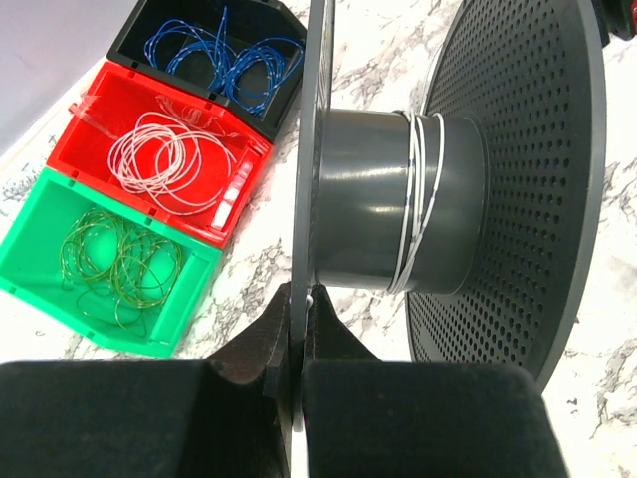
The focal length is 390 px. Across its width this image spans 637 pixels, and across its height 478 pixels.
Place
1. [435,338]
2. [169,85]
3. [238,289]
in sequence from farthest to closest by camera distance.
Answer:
[238,289] → [169,85] → [435,338]

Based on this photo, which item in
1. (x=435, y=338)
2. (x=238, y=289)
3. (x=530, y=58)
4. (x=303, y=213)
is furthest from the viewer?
(x=238, y=289)

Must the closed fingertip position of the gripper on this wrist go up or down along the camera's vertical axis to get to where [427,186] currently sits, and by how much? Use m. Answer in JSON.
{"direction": "up", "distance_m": 0.039}

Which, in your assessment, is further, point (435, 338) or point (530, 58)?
point (435, 338)

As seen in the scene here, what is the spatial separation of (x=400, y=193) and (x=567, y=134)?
2.03 inches

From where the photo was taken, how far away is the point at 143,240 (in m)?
0.433

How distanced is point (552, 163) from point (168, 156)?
0.421 m

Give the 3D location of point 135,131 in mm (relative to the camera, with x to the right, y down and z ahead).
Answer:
(-208, -125, 433)

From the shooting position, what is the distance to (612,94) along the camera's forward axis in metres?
0.415

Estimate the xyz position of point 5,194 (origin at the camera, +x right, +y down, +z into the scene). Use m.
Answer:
(-0.375, -0.058, 0.457)

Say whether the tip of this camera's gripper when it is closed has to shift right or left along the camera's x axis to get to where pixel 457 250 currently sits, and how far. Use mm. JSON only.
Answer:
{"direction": "right", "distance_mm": 57}

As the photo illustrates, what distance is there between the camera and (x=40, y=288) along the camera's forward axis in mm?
376

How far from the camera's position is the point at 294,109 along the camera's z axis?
0.445 m

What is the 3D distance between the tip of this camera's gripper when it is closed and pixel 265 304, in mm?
276

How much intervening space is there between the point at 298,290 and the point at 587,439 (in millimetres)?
417

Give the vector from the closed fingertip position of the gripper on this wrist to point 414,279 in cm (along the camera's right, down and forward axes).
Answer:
(4.3, -0.5, 0.6)

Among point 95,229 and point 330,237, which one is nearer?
point 330,237

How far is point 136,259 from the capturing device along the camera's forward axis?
0.428 meters

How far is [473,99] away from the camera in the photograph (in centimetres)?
15.2

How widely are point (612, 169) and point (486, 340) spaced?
38.3 centimetres

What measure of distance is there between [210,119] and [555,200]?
13.84 inches

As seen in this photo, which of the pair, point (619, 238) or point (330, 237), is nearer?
point (330, 237)

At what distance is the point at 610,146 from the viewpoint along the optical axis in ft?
1.335

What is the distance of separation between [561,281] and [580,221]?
1.6 cm

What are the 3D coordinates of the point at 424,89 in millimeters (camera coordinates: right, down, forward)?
(115, -173, 434)

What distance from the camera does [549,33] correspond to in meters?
0.111

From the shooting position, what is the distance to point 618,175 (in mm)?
402
